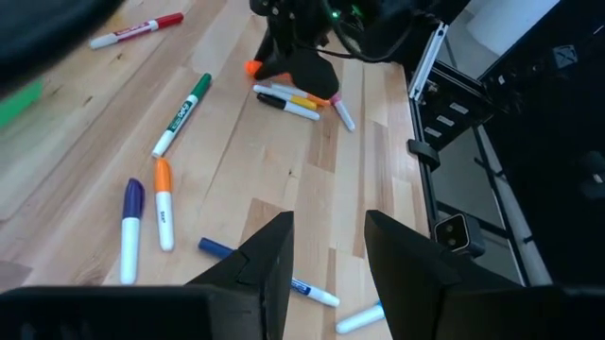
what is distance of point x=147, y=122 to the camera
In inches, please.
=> roughly 12.2 in
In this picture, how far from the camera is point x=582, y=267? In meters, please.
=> roughly 1.616 m
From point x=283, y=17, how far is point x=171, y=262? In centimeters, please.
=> roughly 27.1 cm
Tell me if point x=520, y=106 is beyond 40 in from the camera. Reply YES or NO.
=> NO
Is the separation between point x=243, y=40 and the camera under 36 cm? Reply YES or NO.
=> NO
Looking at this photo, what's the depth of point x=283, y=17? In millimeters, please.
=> roughly 333 mm
